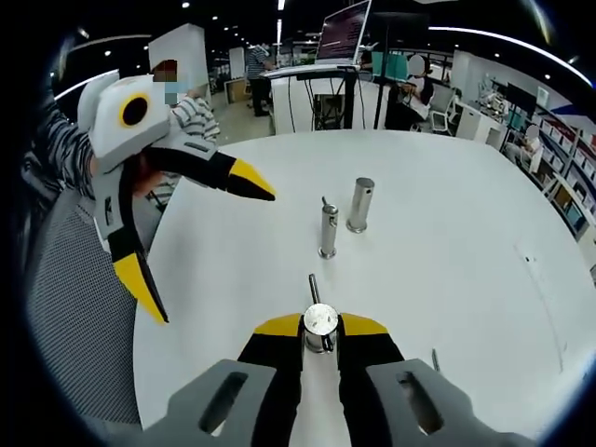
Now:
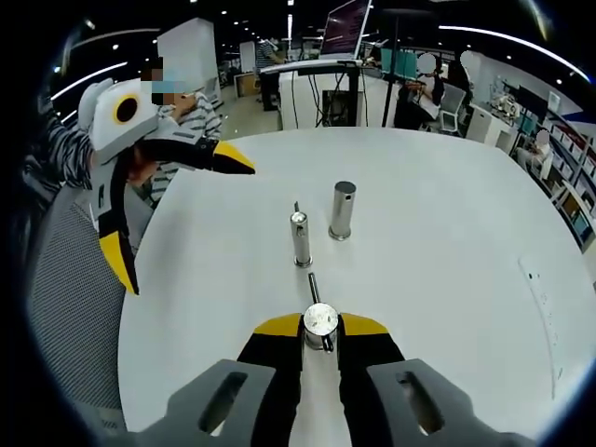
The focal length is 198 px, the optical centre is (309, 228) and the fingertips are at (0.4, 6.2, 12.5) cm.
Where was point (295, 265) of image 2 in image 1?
[319, 256]
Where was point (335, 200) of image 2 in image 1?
[356, 194]
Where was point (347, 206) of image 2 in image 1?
[366, 200]
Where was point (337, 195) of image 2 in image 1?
[358, 189]
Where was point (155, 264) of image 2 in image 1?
[170, 268]
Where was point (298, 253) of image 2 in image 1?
[324, 244]
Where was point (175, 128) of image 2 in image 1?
[186, 138]
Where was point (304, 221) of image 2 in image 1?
[336, 212]
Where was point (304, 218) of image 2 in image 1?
[335, 209]
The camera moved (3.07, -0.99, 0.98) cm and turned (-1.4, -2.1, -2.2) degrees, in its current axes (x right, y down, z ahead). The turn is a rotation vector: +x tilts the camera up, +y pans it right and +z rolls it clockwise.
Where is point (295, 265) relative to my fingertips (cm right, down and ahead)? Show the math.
In image 1: (319, 256)
Lens distortion: small
Without the rotation = (319, 256) rotated by (1.4, 2.1, 2.2) degrees = (325, 252)
Parallax in x = 325 - 295 = 30 px
Pixels from centre = 325 - 309 = 16 px
Depth = (focal length · move right - pixels from centre · move ahead) / parallax = (198 · 3.07 - 16 · 0.98) / 30 = (607.86 - 15.68) / 30 = 592.18 / 30 = 19.7 cm
Right of the camera = (x - centre x) · depth / focal length = (295 - 309) · 19.7 / 198 = -1.4 cm
Down from the camera = (y - centre y) · depth / focal length = (265 - 228) · 19.7 / 198 = 3.7 cm
Offset = (right, down, depth) - fingertips = (-1.4, 3.7, 19.7) - (0.4, 6.2, 12.5) = (-1.8, -2.5, 7.2) cm
Between the fingers? no
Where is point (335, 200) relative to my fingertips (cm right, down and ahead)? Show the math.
In image 1: (356, 194)
Lens distortion: small
Without the rotation = (356, 194) rotated by (1.4, 2.1, 2.2) degrees = (365, 191)
Parallax in x = 365 - 335 = 30 px
Pixels from centre = 365 - 309 = 56 px
Depth = (focal length · move right - pixels from centre · move ahead) / parallax = (198 · 3.07 - 56 · 0.98) / 30 = (607.86 - 54.88) / 30 = 552.98 / 30 = 18.4 cm
Right of the camera = (x - centre x) · depth / focal length = (335 - 309) · 18.4 / 198 = 2.4 cm
Down from the camera = (y - centre y) · depth / focal length = (200 - 228) · 18.4 / 198 = -2.6 cm
Offset = (right, down, depth) - fingertips = (2.4, -2.6, 18.4) - (0.4, 6.2, 12.5) = (2.0, -8.8, 5.9) cm
Between the fingers? no
